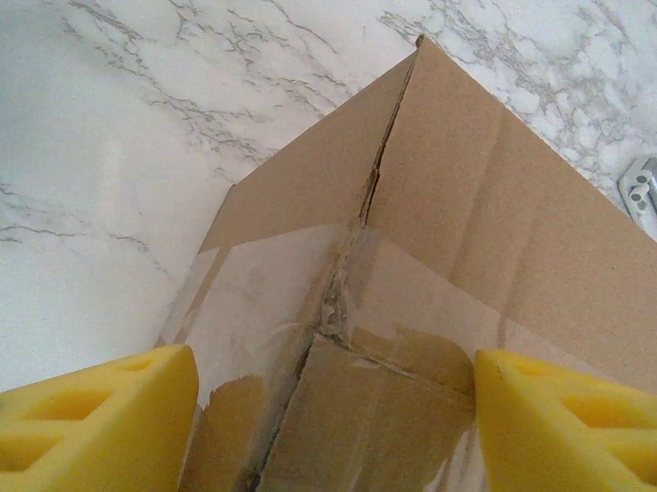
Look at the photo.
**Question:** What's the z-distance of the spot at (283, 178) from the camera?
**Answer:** That's 14.2 cm.

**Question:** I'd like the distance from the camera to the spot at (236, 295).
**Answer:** Approximately 12.4 cm.

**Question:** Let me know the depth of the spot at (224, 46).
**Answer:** The camera is 23.4 cm from the spot at (224, 46).

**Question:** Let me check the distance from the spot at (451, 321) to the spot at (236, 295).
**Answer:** Close to 6.6 cm.

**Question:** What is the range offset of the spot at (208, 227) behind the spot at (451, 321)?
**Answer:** Estimated 13.5 cm.

